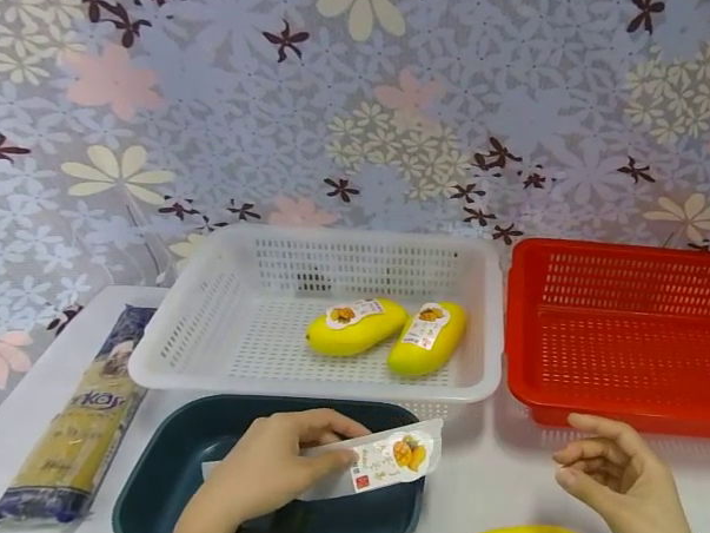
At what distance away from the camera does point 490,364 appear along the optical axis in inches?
21.68

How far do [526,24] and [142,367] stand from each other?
0.482 m

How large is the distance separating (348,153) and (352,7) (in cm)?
17.5

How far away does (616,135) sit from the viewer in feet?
1.727

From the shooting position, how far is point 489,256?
0.671m

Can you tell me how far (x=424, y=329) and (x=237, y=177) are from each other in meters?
0.285

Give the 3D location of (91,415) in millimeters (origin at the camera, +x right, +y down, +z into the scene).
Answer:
(-250, 161, 625)

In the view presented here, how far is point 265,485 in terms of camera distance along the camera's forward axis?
412 mm

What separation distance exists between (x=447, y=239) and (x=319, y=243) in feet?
0.529

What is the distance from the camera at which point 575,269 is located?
2.251 ft

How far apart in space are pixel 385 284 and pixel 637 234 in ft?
1.084

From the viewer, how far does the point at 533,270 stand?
0.672 meters

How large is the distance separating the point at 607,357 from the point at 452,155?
0.337m

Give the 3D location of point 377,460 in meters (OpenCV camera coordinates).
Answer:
(0.019, 0.176, 0.470)

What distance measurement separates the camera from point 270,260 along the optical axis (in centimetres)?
77.2

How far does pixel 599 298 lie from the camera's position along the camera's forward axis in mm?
699

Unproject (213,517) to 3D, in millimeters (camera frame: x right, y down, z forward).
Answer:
(-89, 182, 399)

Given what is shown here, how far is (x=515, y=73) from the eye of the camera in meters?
0.511
